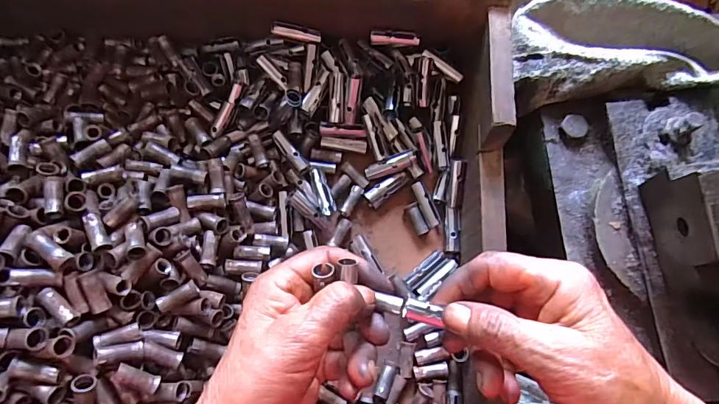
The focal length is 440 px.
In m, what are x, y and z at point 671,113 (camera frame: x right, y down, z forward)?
(0.219, -0.062, 0.311)

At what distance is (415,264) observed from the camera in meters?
0.34

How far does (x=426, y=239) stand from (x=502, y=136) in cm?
9.9

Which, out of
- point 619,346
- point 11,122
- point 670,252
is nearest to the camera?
point 619,346

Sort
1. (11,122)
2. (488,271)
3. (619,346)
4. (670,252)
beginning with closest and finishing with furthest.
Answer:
(619,346), (488,271), (670,252), (11,122)

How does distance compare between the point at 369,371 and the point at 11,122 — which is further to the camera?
the point at 11,122

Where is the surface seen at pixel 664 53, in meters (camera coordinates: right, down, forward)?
(0.217, -0.106, 0.315)

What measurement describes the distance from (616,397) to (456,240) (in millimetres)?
158

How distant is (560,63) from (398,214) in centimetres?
16.4

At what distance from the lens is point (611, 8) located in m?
0.33

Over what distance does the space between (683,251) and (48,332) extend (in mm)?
367

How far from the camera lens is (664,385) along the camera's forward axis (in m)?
0.20

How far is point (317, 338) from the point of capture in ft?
0.71

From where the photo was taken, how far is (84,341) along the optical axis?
25.0 centimetres

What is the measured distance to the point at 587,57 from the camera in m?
0.32

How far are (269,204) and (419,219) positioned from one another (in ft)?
0.38

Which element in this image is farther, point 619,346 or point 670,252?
point 670,252

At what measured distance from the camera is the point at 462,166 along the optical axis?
33.7 cm

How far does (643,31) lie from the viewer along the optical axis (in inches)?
12.96

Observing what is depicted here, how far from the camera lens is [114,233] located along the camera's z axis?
27.8 centimetres

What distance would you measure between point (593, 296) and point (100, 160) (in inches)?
12.36

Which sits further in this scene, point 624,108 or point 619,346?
point 624,108

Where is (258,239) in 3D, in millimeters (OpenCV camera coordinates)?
(-72, 27, 316)
